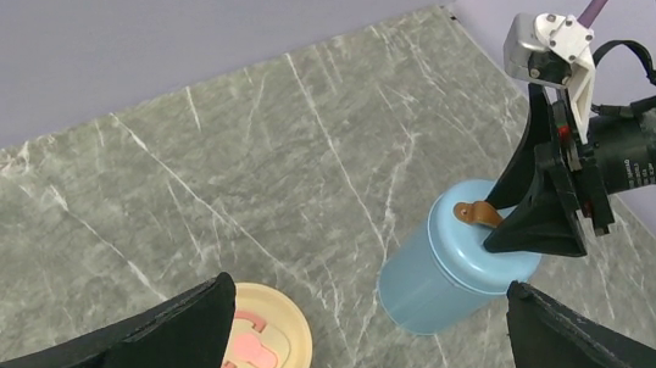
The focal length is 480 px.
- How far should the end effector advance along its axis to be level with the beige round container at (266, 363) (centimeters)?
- approx. 8.9cm
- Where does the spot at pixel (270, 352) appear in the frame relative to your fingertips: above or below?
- below
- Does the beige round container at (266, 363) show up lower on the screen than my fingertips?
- yes
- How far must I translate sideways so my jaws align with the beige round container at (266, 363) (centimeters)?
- left: 9.9cm
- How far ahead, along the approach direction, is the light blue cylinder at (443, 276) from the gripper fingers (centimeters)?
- approx. 16.1cm
